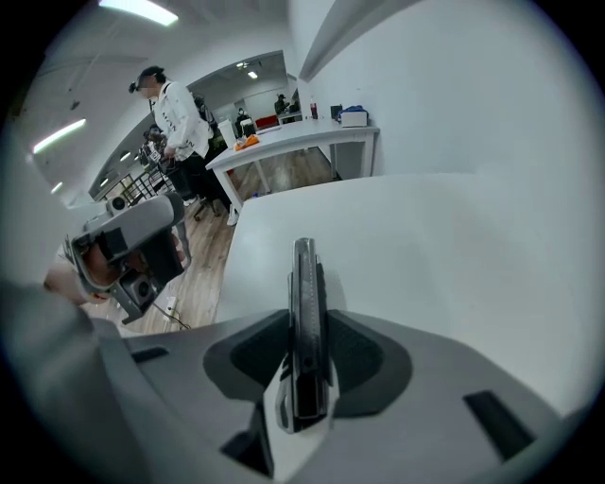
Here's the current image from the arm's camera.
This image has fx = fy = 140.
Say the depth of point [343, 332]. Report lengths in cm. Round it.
Somewhere near 8 centimeters.
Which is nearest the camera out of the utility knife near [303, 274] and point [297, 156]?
The utility knife near [303, 274] is closer to the camera.
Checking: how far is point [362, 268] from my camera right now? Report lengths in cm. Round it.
Somewhere near 14 centimeters.
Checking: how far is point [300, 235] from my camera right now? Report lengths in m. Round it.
The camera is 0.18 meters from point [300, 235].
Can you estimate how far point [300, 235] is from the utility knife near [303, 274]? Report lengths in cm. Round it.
About 8 centimeters apart.
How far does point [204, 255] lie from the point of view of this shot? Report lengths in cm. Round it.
The camera is 125 centimeters from point [204, 255].
